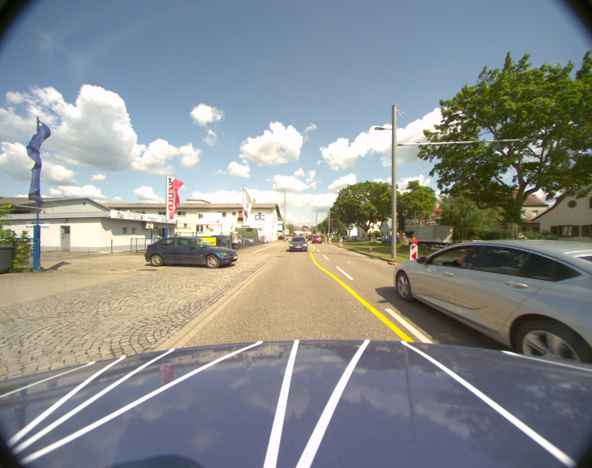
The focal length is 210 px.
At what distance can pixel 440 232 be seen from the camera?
23.5 meters

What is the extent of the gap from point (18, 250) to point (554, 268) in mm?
14914

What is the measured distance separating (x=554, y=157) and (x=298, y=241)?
64.3ft

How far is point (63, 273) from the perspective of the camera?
867cm

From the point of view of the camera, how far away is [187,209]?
1744 inches

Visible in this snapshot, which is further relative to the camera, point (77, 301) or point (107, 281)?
point (107, 281)

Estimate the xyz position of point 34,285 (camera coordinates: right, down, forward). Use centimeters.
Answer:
(-852, 159, 675)

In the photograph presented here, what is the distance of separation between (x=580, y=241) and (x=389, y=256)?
2271cm

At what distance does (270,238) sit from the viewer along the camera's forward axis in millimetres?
40472

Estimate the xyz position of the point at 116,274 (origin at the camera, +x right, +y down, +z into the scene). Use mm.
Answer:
(-7456, 1560, 8579)

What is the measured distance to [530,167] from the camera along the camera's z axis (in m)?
17.9

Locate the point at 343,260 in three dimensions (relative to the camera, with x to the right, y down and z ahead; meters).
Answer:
(3.05, 1.61, 13.66)

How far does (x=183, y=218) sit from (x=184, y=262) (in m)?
40.4

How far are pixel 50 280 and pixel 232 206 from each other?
123 feet

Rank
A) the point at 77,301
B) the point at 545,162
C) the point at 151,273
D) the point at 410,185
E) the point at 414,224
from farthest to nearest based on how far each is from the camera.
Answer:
the point at 414,224
the point at 410,185
the point at 545,162
the point at 151,273
the point at 77,301

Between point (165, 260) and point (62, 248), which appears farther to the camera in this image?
point (62, 248)

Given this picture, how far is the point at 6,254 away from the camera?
776 centimetres

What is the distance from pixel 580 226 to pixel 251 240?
116 feet

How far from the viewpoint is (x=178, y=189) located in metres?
15.5

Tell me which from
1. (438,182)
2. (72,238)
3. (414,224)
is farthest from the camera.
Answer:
(414,224)

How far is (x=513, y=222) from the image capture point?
49.3 feet

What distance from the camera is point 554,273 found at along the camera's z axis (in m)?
2.17

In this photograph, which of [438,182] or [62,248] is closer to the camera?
[62,248]
